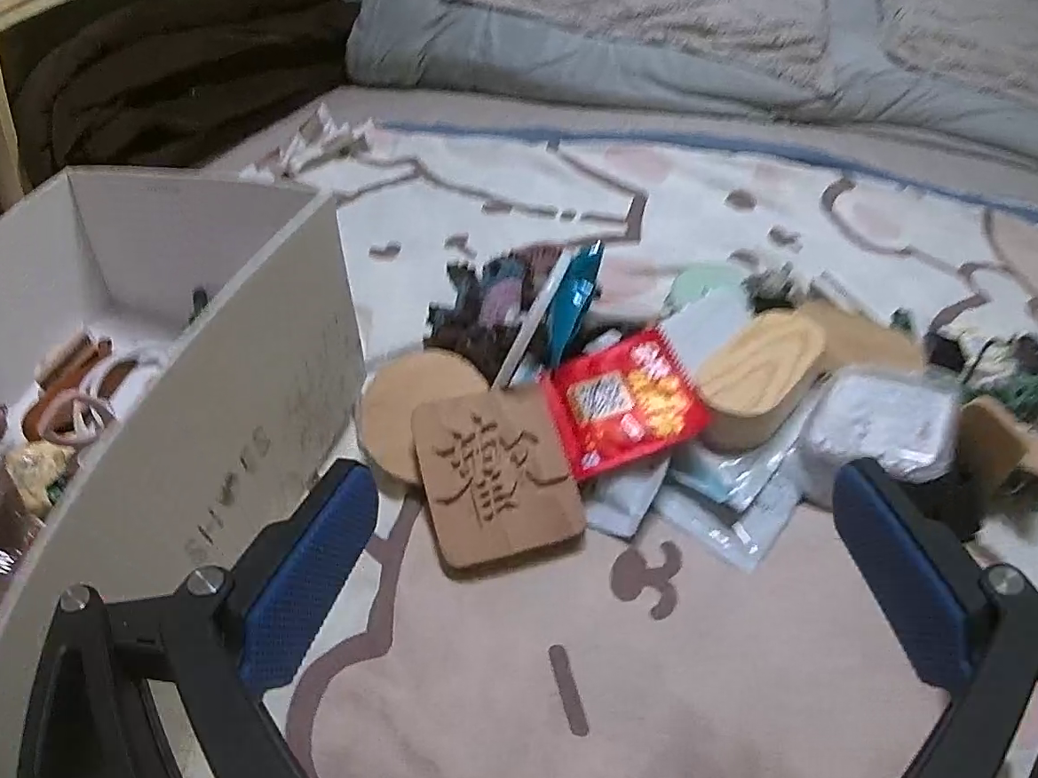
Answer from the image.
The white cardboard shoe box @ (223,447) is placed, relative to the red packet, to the left in this shot.
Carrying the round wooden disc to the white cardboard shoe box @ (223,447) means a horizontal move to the left in the frame.
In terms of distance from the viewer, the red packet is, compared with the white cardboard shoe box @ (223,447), farther.
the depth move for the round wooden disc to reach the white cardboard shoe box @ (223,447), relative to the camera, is closer
